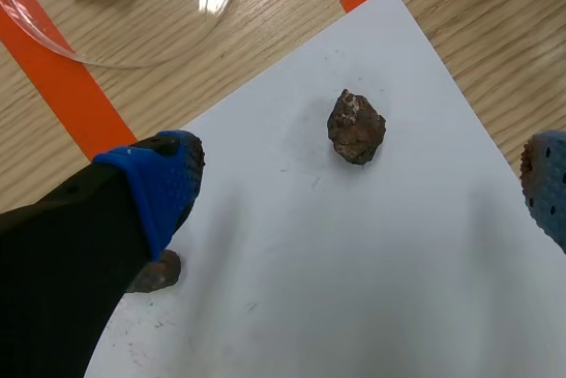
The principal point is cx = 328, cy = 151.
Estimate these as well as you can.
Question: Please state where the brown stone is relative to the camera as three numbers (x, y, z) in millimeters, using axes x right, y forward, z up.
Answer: (9, 143, 9)

